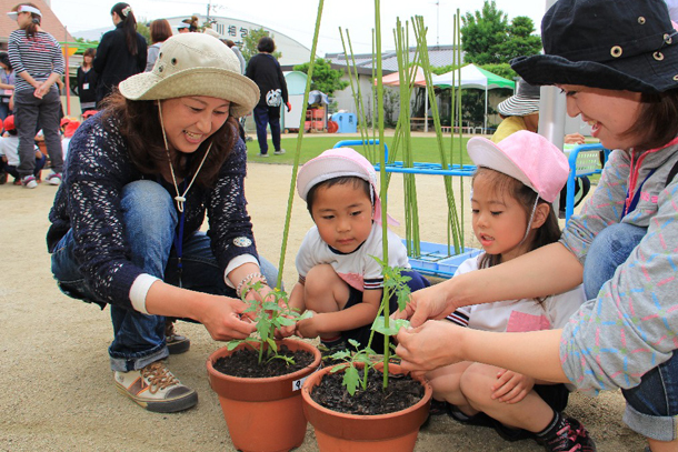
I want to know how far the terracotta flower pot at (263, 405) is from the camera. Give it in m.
about 1.747 m
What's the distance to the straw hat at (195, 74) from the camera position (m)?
about 1.945 m
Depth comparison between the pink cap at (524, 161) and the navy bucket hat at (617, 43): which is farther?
the pink cap
